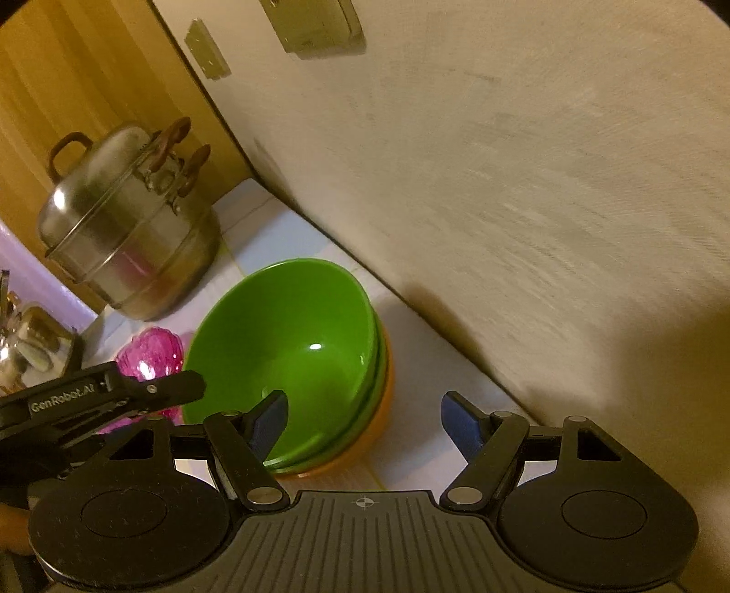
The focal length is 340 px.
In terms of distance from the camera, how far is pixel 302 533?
0.047 m

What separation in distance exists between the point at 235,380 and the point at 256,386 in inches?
0.78

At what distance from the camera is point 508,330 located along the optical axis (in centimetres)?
19.2

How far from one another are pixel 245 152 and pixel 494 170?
2.158ft

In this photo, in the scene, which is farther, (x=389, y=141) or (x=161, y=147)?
(x=161, y=147)

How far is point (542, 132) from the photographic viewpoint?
0.264ft

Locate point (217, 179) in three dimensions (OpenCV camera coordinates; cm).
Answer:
(-31.2, -29.3, 65.4)

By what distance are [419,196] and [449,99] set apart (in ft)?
0.252

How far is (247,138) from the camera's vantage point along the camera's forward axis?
50.9cm

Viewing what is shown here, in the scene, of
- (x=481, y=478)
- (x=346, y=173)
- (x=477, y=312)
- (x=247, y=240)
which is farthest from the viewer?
(x=247, y=240)

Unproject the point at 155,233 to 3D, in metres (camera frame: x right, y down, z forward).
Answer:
(-0.292, -0.114, 0.411)

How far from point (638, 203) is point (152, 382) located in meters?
0.213

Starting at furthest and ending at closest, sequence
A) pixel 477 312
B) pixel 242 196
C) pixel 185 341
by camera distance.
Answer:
pixel 242 196
pixel 185 341
pixel 477 312

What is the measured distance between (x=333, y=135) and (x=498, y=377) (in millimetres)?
222

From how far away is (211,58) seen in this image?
1.010ft

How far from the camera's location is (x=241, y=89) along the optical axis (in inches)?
12.86

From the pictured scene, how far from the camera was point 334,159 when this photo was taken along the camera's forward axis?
25.3 cm

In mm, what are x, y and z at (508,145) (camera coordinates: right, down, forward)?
(50, -57, 98)

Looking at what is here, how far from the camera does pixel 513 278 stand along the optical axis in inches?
5.98

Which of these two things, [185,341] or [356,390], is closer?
[356,390]

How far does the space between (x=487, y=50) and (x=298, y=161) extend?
306 millimetres

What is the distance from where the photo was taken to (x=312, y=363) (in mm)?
275

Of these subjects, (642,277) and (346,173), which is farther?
(346,173)
